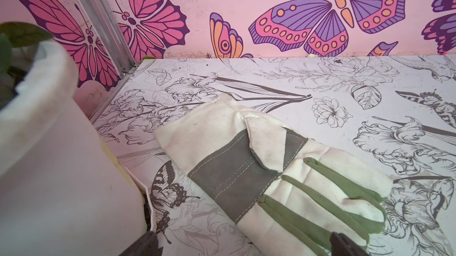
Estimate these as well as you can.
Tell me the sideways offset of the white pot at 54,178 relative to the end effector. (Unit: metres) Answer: left 0.086 metres
